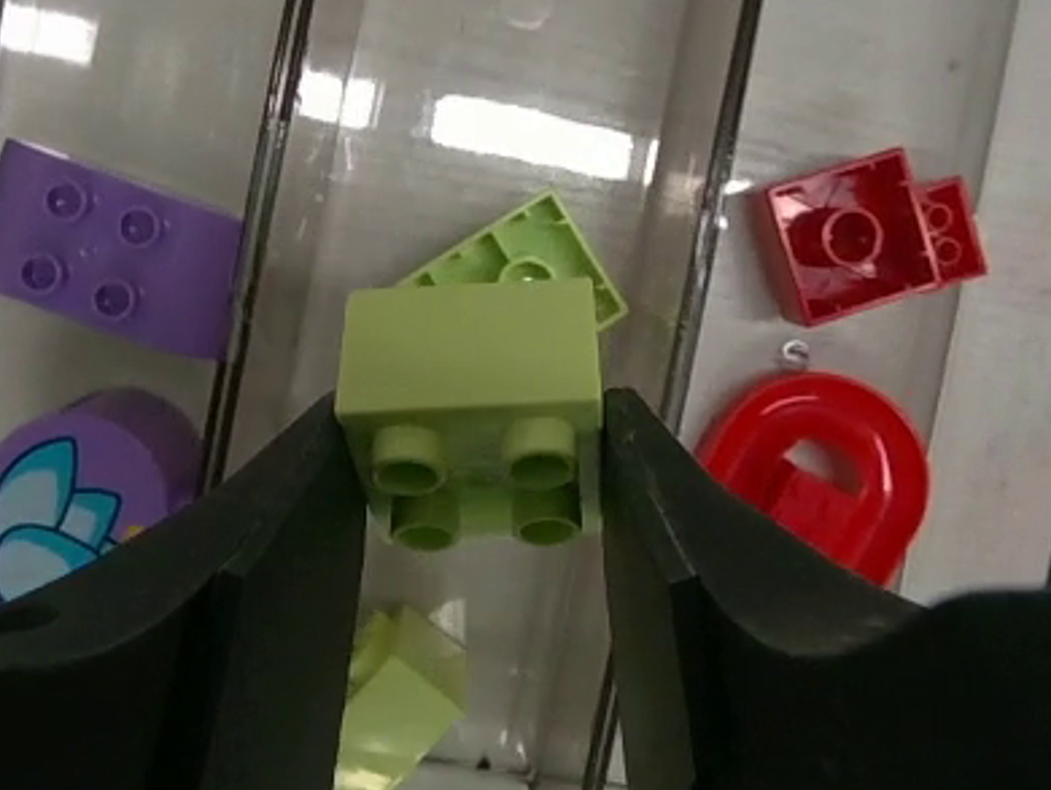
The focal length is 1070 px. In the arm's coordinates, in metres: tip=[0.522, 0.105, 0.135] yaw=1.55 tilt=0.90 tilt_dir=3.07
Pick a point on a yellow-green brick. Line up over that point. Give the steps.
Yellow-green brick: pixel (472, 376)
Where the gripper would land: (485, 412)
Gap right in the picture ≈ -0.002 m
Gap up in the picture ≈ 0.006 m
Picture right, in the arm's axes = (cos(yaw), sin(yaw)) = (cos(1.55), sin(1.55)) = (0.021, 1.000)
Picture up, in the arm's axes = (-sin(yaw), cos(yaw)) = (-1.000, 0.021)
Move = gap right * picture right + gap up * picture up = -0.002 * (0.021, 1.000) + 0.006 * (-1.000, 0.021) = (-0.006, -0.002) m
Goal = tip + move = (0.522, 0.105) + (-0.006, -0.002) = (0.516, 0.103) m
Length of the move = sqrt((-0.006)^2 + (-0.002)^2) = 0.006 m
Lined up before the move (within 0.02 m)? 0.006 < 0.02, so yes
